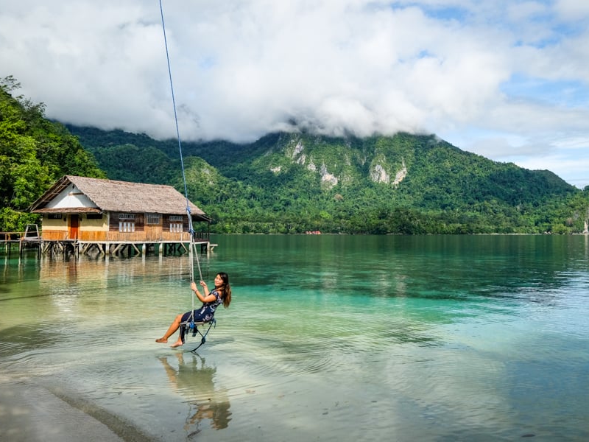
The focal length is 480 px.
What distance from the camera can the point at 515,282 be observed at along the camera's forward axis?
23943 millimetres

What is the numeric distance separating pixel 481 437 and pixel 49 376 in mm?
6375

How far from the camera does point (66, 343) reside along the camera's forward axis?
9.77 metres

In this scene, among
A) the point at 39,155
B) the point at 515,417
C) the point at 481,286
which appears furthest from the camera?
the point at 39,155

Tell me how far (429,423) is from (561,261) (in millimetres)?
38252

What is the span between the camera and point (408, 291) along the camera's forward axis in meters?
20.3

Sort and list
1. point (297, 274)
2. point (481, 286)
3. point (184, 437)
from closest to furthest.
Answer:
point (184, 437) → point (481, 286) → point (297, 274)

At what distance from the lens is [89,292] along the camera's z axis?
58.7 ft

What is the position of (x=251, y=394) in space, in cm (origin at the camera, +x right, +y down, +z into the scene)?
(-63, 252, 692)

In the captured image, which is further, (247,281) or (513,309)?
(247,281)

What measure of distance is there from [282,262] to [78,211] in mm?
15888

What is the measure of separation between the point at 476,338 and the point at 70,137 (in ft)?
193

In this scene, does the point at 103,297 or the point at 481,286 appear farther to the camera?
the point at 481,286

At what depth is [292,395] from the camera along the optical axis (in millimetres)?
6965

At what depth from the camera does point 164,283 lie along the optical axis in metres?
21.1

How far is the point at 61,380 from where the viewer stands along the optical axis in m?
7.29

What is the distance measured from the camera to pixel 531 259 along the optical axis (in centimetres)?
4032

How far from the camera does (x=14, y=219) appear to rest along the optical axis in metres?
39.2

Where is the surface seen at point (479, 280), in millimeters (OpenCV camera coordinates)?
(9622, 3085, 25012)

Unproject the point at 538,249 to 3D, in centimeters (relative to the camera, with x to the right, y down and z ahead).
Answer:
(2918, 340, 5768)

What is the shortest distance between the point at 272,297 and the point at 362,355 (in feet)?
28.0

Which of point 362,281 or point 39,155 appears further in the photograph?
point 39,155

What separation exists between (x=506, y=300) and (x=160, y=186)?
3345 cm
